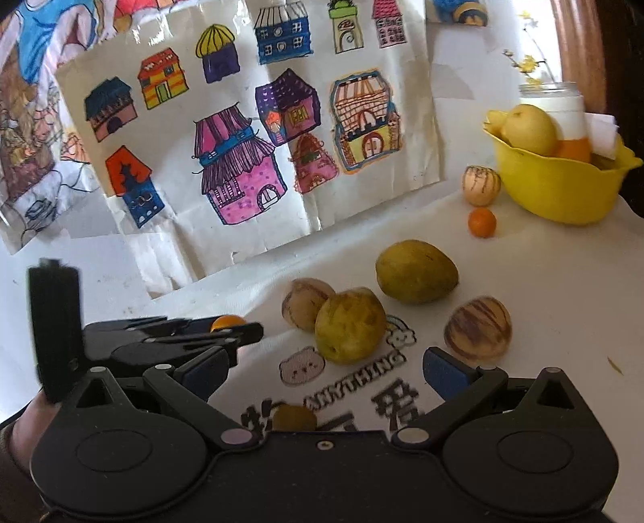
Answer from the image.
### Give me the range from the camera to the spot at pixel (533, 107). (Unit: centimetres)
Approx. 20.4 centimeters.

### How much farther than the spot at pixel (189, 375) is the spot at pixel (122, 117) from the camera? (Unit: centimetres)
Approx. 9.6 centimeters.

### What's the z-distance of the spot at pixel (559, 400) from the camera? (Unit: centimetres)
Approx. 6.4 centimeters.

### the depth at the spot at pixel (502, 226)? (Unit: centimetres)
Approx. 30.2 centimeters.

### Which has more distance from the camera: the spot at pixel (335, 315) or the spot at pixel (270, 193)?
The spot at pixel (270, 193).

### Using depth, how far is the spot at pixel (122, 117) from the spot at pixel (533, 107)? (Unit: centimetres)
Approx. 37.9 centimeters.

